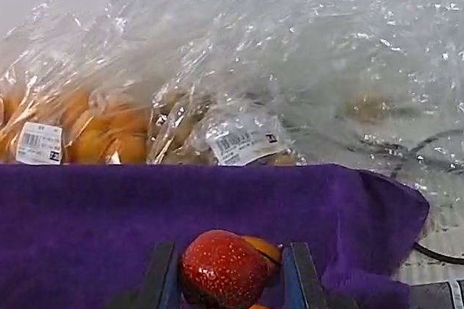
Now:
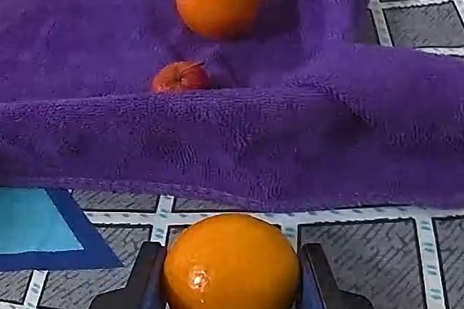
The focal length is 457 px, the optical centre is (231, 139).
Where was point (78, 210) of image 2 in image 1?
out of view
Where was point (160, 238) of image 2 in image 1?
out of view
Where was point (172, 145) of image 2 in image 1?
out of view
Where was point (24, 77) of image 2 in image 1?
out of view
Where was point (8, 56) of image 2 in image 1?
out of view
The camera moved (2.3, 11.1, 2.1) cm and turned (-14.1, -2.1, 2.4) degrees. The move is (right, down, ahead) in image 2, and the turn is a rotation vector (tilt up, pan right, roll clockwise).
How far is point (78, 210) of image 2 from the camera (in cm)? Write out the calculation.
Match in image 1: out of view, so can't triangulate
Estimated depth ≈ 16.0 cm
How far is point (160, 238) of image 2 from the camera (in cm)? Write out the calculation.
Match in image 1: out of view, so can't triangulate
Estimated depth ≈ 14.6 cm
